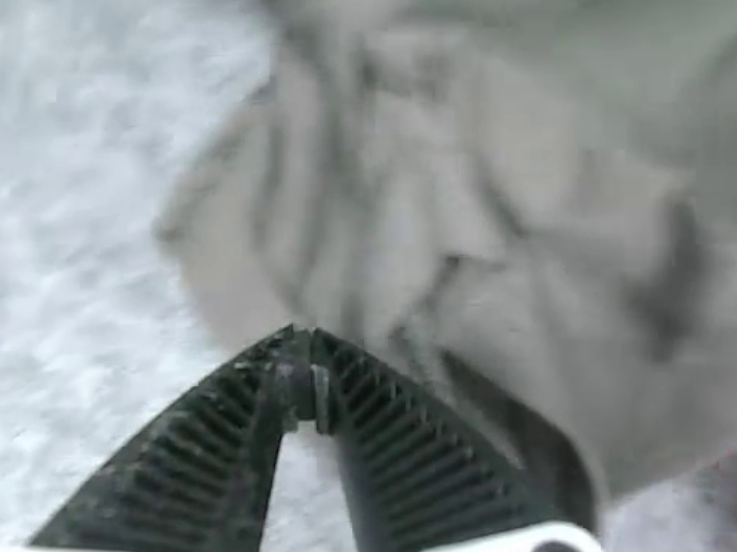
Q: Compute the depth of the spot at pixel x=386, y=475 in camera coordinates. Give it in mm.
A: ~96 mm
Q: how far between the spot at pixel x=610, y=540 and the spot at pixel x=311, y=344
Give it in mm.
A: ~110 mm
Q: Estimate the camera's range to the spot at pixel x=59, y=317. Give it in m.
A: ~0.141 m
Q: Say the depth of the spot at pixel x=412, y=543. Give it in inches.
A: ~3.3 in
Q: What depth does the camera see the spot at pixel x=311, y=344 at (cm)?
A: ~12.9 cm
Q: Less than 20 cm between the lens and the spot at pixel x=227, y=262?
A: yes
